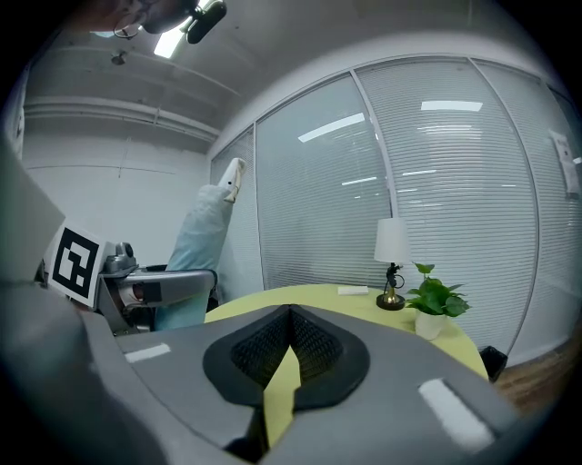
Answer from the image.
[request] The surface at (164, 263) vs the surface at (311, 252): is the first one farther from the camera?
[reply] Yes.
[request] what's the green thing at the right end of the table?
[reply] a potted plant
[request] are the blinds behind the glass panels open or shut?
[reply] shut
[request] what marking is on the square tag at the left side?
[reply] a black and white blocky code pattern
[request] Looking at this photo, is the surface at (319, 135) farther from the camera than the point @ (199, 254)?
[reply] Yes.
